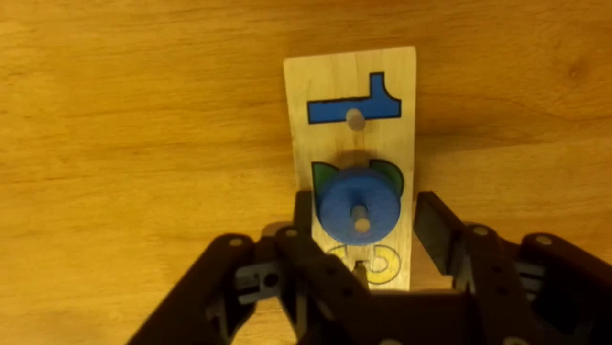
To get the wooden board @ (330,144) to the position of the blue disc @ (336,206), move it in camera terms 0.3 centimetres right, 2.7 centimetres down and 0.3 centimetres back.
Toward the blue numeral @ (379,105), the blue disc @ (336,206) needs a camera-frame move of 1.8 centimetres right, 4.3 centimetres up and 0.4 centimetres back.
